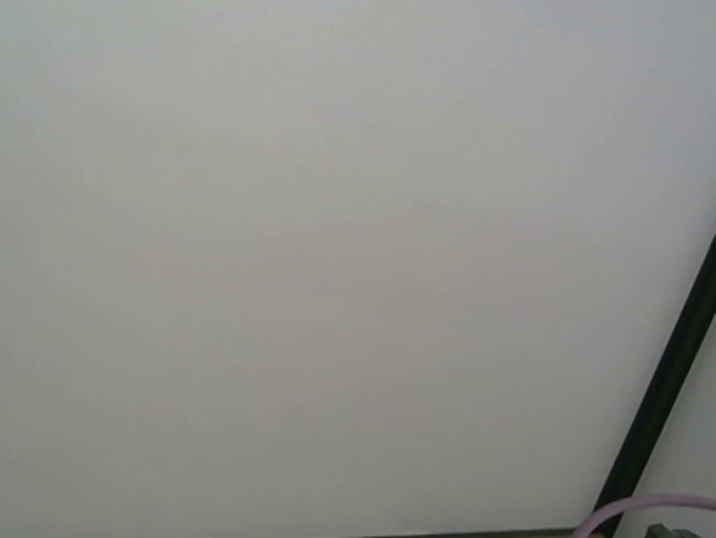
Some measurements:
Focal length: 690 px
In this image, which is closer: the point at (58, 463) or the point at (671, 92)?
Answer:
the point at (58, 463)
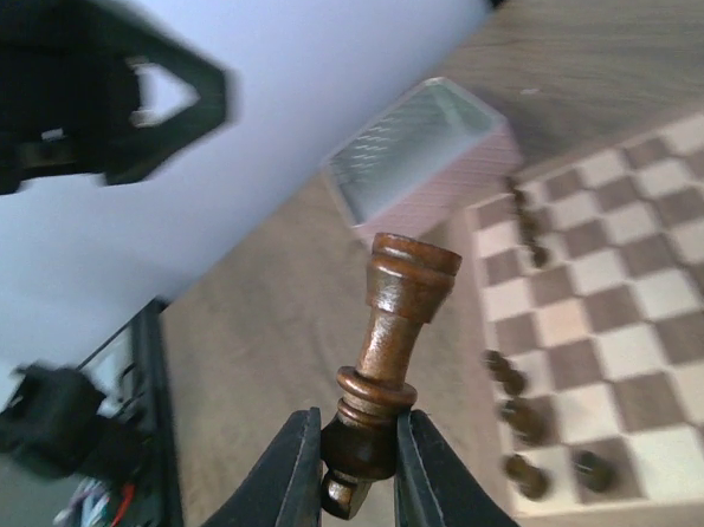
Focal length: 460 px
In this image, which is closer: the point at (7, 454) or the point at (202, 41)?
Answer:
the point at (7, 454)
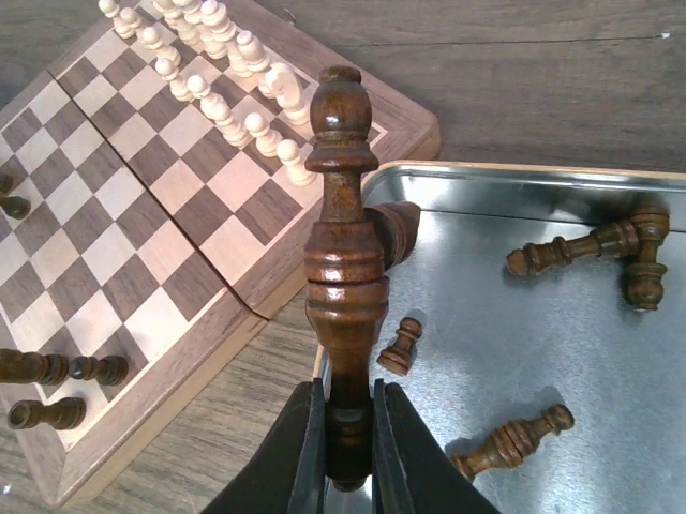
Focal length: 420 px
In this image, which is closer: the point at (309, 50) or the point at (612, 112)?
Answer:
the point at (612, 112)
